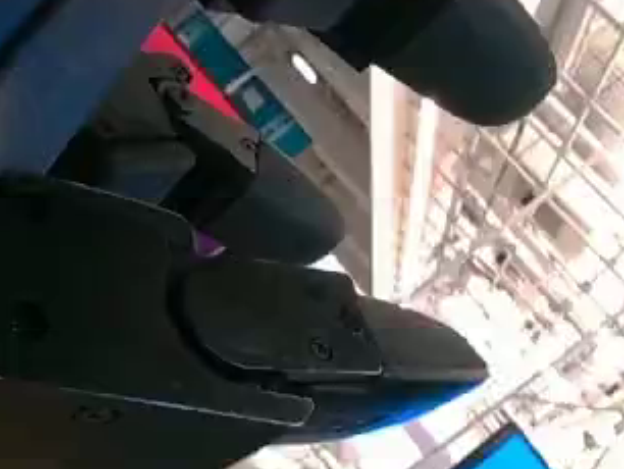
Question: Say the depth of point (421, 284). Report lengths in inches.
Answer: 213.0 in

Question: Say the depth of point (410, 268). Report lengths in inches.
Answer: 213.6 in

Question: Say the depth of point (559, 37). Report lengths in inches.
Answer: 164.7 in

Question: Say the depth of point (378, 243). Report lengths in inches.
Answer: 204.4 in

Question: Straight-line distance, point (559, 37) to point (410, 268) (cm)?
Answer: 182.5 cm

